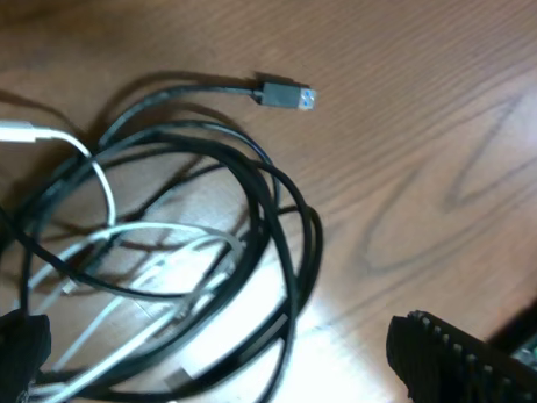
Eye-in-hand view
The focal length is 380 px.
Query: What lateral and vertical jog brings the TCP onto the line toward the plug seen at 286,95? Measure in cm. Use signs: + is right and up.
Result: [+4.0, +2.8]
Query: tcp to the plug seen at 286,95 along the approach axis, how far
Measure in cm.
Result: 16.6
